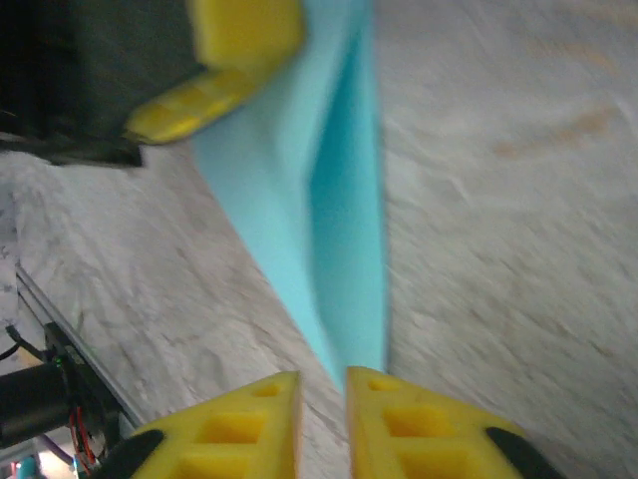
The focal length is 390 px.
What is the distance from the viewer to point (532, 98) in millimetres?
84

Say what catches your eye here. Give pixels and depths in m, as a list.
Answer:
- paper (329,220): 0.129 m

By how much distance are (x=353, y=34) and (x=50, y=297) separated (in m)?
0.48

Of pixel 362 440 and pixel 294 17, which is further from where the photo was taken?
pixel 294 17

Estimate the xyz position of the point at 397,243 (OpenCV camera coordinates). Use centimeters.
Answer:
(2.2, 0.1, 11.2)

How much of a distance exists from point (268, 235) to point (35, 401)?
32.9cm

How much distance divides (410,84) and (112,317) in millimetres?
287

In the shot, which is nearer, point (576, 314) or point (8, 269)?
point (576, 314)

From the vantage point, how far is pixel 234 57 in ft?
0.34

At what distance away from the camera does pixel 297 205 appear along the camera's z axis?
0.456 feet

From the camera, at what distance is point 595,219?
7.8cm

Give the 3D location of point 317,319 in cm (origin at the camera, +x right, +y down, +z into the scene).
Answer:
(-0.1, 2.8, 13.9)

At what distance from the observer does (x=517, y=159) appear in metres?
0.09

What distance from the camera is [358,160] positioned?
118 mm

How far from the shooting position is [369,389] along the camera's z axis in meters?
0.08

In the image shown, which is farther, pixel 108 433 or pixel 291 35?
pixel 108 433

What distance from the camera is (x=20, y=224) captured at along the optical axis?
0.53 meters

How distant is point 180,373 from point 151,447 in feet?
0.58
